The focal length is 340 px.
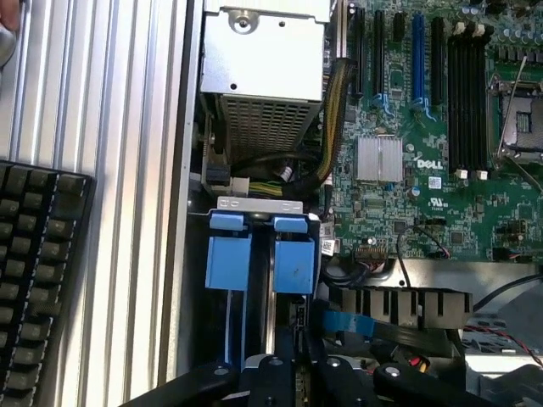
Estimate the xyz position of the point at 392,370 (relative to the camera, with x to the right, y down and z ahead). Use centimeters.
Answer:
(3.9, 5.3, 10.7)

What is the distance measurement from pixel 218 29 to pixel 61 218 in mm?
218

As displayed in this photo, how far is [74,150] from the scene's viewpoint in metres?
0.320

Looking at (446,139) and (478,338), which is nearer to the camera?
(478,338)

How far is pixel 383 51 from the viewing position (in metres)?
0.325

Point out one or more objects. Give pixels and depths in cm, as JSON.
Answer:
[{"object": "disk", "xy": [293, 269], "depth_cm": 17.0}]

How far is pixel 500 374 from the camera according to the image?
0.743ft

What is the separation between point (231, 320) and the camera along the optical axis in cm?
19.1

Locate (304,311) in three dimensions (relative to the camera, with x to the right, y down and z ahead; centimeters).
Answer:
(1.7, 5.5, 17.5)

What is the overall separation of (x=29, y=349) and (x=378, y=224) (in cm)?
31.7

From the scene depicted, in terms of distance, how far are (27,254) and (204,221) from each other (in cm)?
20.2

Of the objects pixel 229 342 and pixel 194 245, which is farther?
pixel 229 342

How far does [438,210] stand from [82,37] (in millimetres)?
391

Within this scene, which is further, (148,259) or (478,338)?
(148,259)

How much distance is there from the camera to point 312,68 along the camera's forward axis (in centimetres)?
17.1

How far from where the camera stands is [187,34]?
0.533 feet

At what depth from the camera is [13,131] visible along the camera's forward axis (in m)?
0.316

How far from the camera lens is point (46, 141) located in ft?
1.044
